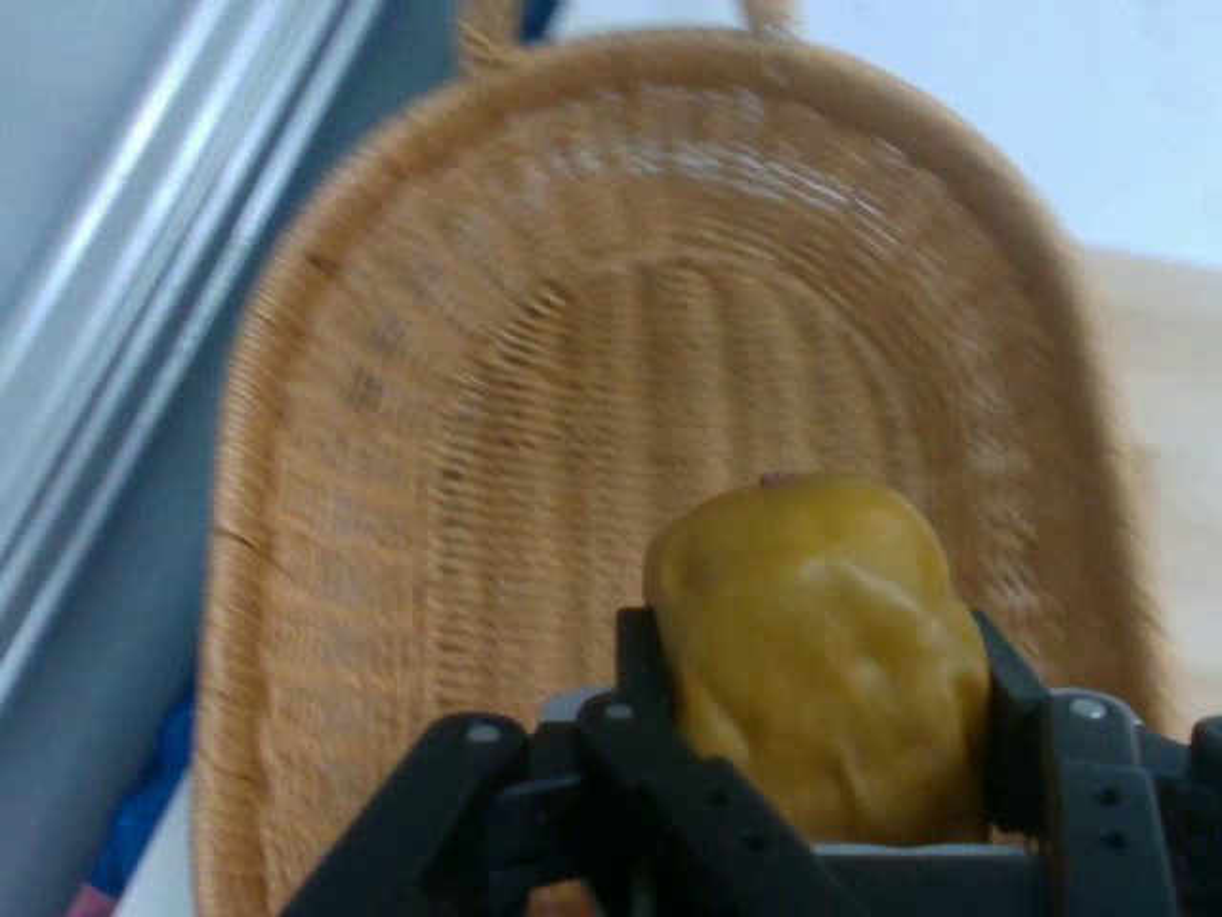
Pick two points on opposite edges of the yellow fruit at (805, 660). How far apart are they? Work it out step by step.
Physical size ≈ 4.2 cm
Edge pixels: (665, 660), (988, 660)
Apparent size = 988 − 665 = 323 px
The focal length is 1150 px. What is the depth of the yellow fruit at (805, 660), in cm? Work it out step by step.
Distance = focal length × physical size ÷ apparent size = 1150 × 4.2 ÷ 323 = 15.0 cm
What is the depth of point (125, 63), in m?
0.537
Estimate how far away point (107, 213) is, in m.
0.535
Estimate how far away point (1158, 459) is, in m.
0.402
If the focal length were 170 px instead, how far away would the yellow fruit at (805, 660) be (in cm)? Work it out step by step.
Distance = focal length × physical size ÷ apparent size = 170 × 4.2 ÷ 323 = 2.2 cm
